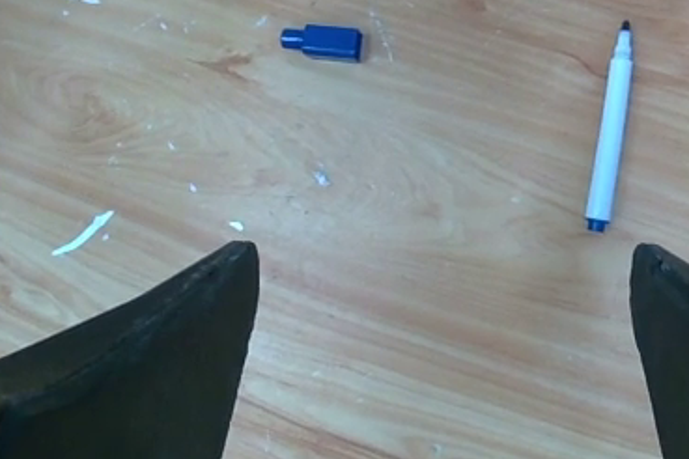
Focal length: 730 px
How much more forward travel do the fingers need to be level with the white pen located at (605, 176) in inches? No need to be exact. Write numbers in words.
four inches
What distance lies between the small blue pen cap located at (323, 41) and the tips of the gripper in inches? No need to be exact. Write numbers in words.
seven inches
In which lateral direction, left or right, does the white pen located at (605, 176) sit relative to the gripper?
right
